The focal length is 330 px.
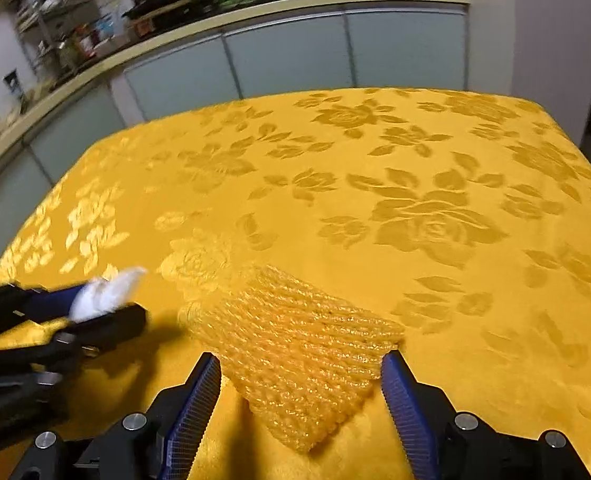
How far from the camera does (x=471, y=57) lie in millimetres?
805

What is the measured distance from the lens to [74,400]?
5.74 inches

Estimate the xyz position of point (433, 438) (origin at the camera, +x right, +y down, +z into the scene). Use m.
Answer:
(0.035, 0.049, 0.065)

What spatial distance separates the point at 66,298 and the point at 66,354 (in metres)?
0.06

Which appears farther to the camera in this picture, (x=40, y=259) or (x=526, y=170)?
(x=40, y=259)

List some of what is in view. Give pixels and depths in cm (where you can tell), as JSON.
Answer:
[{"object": "yellow foam net", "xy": [304, 355]}, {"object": "yellow tablecloth", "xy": [410, 197], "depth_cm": 20.8}]

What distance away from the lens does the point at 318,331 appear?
0.15 metres

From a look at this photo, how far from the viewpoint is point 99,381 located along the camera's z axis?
0.503 ft

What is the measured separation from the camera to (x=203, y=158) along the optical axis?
0.30 meters

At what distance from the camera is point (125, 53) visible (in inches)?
33.39

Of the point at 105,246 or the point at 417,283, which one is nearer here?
the point at 417,283

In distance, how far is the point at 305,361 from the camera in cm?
13.8

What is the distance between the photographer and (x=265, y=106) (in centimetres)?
36.6

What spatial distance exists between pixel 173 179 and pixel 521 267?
0.29 metres

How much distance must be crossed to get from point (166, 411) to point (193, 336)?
0.09 metres

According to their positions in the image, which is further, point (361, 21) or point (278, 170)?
point (361, 21)

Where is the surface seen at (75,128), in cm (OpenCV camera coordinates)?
(-65.2, -35.5, 77.2)

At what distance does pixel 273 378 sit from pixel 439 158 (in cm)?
20.4
